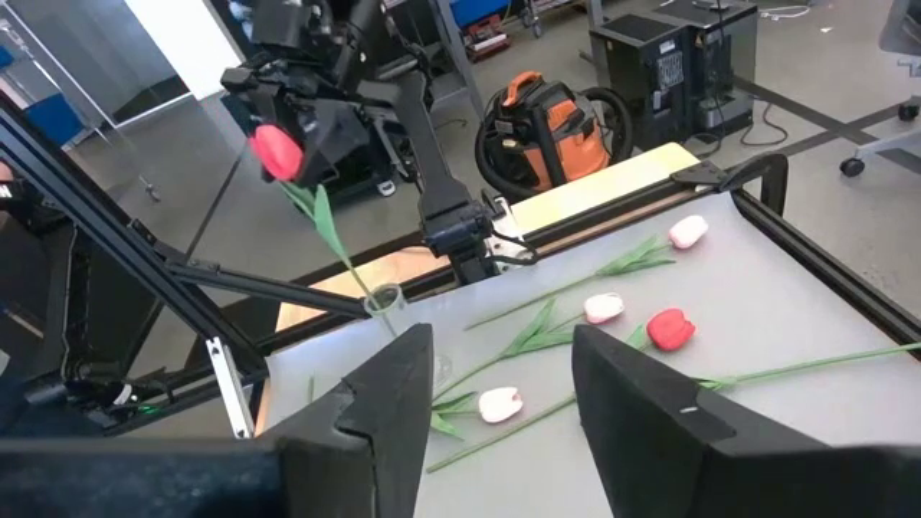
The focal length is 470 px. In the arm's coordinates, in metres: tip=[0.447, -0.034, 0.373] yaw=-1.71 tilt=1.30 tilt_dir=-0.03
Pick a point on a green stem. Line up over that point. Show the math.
Green stem: at (465, 452)
Going straight down, the gripper lands: below the picture
Gap right in the picture ≈ -0.151 m
Gap up in the picture ≈ 0.198 m
Picture right, in the arm's axes = (cos(yaw), sin(yaw)) = (cos(-1.71), sin(-1.71)) = (-0.139, -0.990)
Picture up, in the arm's axes = (-sin(yaw), cos(yaw)) = (0.990, -0.139)
Move = gap right × picture right + gap up × picture up = -0.151 × (-0.139, -0.990) + 0.198 × (0.990, -0.139) = (0.217, 0.122) m
New position = tip + move = (0.447, -0.034) + (0.217, 0.122) = (0.664, 0.088) m
Distance to move = √(0.217² + 0.122²) = 0.249 m
Already lined up (within 0.02 m)? 0.249 ≥ 0.02, so no
